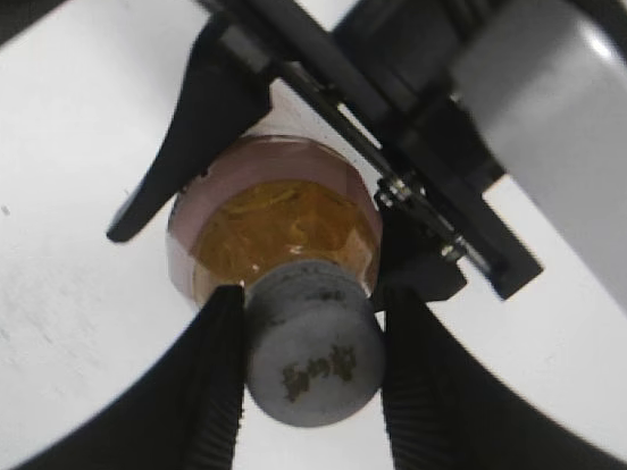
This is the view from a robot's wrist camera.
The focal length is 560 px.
1. Determine whether the surface at (64, 21) or the cap at (314, 358) is closer to the camera. Format: JSON
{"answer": "cap at (314, 358)"}
2. Determine whether the surface at (58, 221) or the surface at (220, 74) is closer to the camera. Format: JSON
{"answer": "surface at (220, 74)"}
3. Determine whether the surface at (348, 451) or the surface at (409, 32) is closer to the camera. Format: JSON
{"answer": "surface at (409, 32)"}
4. Determine whether the surface at (524, 459) or the surface at (468, 142) is closer to the camera. Format: JSON
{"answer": "surface at (524, 459)"}
